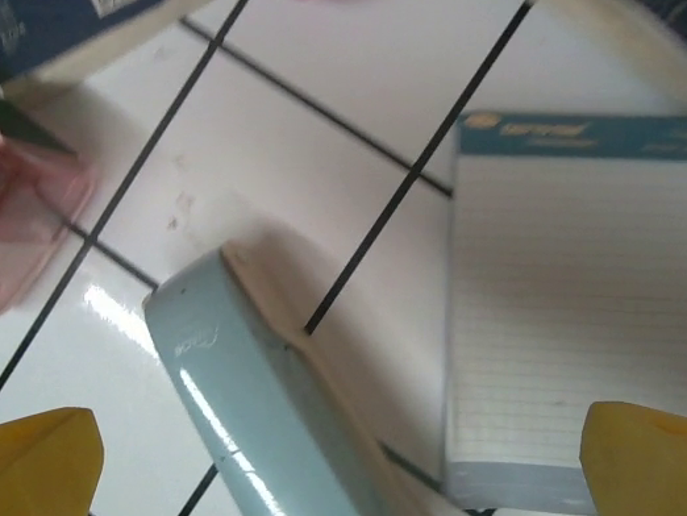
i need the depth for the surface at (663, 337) Roughly 19.1 cm
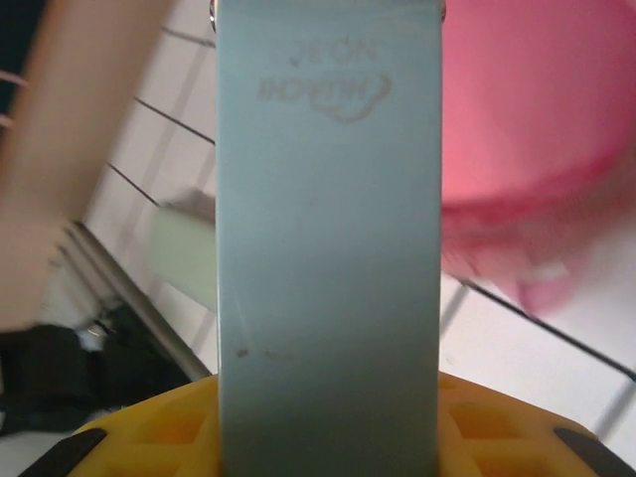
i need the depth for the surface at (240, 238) Roughly 6.1 cm
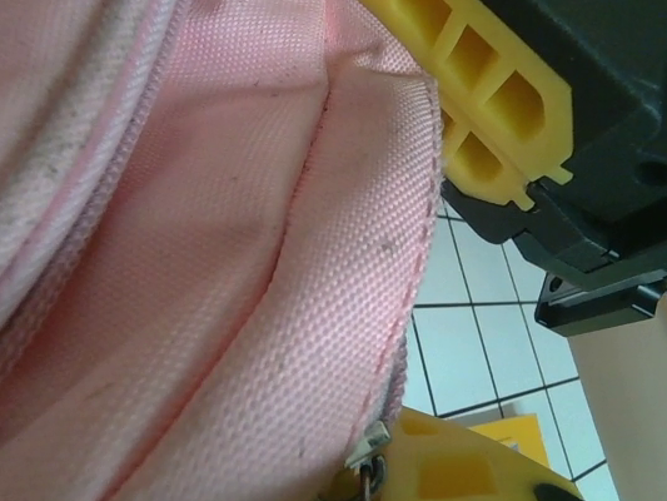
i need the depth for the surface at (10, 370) Roughly 6.8 cm
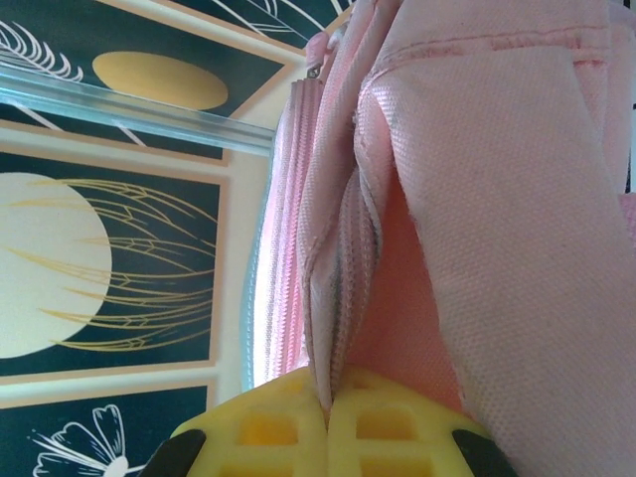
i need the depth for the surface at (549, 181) Roughly 6.5 cm
